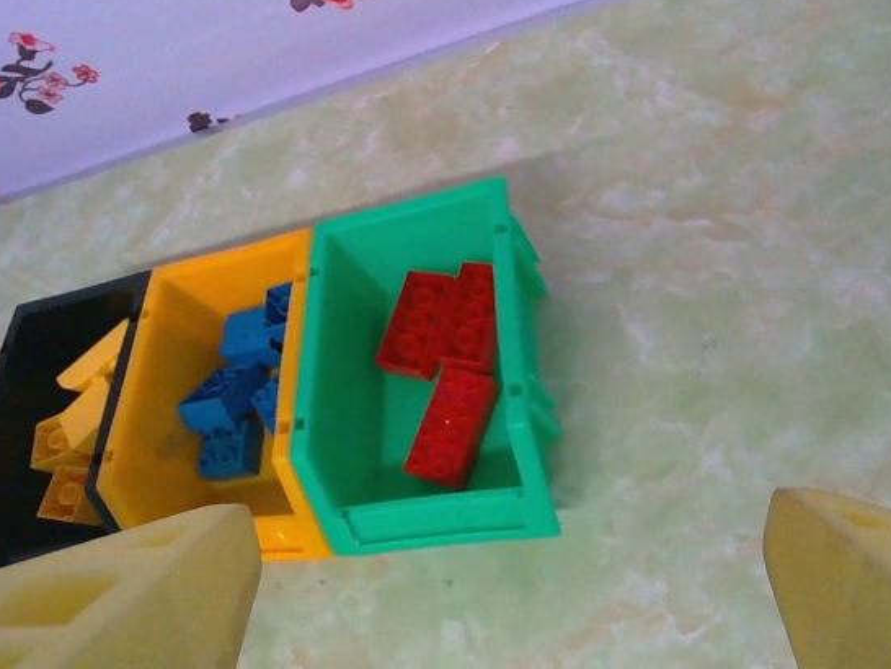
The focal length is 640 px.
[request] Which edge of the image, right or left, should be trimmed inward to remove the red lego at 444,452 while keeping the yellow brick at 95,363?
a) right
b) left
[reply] a
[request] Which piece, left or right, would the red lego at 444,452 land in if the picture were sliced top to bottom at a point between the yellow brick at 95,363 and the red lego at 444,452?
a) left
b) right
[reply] b
